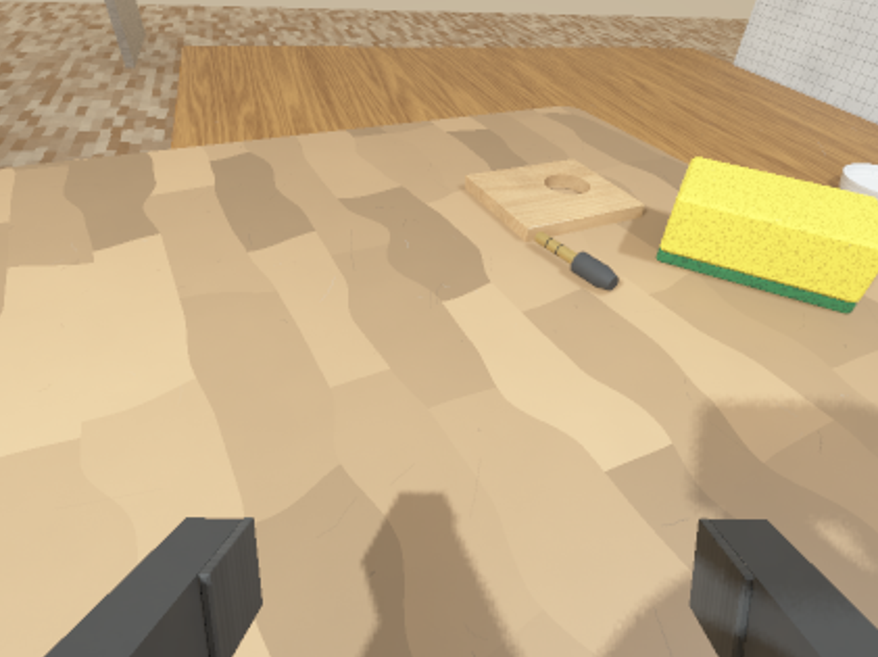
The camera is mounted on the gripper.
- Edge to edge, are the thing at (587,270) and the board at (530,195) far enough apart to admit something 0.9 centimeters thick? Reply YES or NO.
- NO
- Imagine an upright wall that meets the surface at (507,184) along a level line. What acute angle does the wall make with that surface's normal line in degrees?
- 0 deg
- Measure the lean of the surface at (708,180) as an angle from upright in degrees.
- 90 deg
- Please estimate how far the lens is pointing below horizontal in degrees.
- 39 deg
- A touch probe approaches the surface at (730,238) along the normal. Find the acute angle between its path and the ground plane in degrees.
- 0 deg
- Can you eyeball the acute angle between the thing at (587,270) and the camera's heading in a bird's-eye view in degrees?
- 37 deg
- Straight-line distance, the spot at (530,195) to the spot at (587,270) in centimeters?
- 8.1 centimeters
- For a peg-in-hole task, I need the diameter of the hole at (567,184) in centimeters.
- 2.9 centimeters
